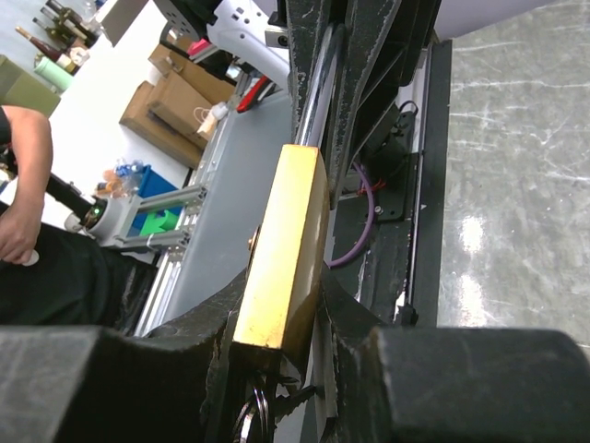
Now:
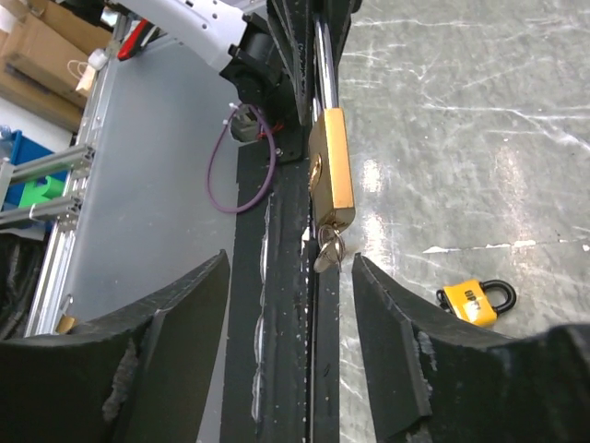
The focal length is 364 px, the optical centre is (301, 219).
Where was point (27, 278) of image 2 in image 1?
[137, 298]
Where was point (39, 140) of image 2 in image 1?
[162, 174]
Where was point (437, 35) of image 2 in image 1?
[566, 97]
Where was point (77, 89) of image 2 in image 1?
[198, 131]
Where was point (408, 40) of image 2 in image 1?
[531, 102]
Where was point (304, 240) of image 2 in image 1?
[398, 305]
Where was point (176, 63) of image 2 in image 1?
[287, 116]
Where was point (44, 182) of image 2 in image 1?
[163, 215]
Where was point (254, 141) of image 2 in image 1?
[354, 196]
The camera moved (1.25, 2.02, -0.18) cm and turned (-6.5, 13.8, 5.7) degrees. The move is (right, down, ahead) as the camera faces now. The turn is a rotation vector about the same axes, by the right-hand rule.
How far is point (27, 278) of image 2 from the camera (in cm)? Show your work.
Same point in image 1: (137, 298)
Lens distortion: small
With the camera's turn undone = (137, 298) rotated by (6.5, -13.8, -5.7) degrees = (30, 287)
Disparity in y = 287 − 278 = 9 px, too small to triangulate
Depth ≈ 84.8 cm
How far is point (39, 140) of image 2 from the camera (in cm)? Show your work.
Same point in image 1: (162, 174)
Lens distortion: small
With the camera's turn undone = (162, 174) rotated by (6.5, -13.8, -5.7) degrees = (38, 143)
Disparity in y = 143 − 140 = 3 px, too small to triangulate
Depth ≈ 213.9 cm
